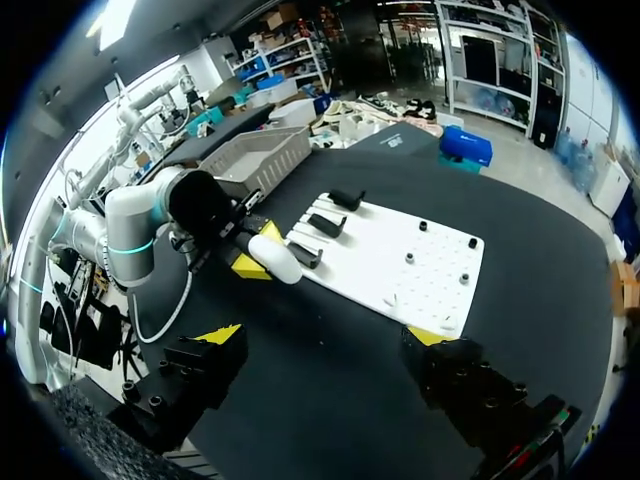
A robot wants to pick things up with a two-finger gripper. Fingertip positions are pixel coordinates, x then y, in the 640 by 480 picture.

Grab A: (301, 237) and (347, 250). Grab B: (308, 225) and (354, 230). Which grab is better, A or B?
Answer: B

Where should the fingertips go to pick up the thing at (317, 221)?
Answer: [[322, 240], [335, 221]]

